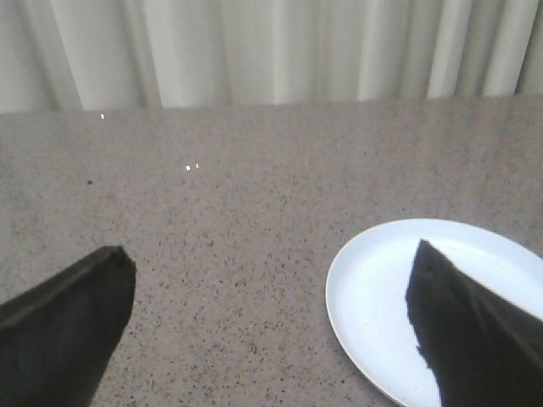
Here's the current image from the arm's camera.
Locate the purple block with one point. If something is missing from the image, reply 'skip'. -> skip
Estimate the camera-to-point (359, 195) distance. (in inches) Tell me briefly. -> In camera coordinates, point (359, 195) has a depth of 17.6 in.
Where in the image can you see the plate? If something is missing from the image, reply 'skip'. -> (381, 298)
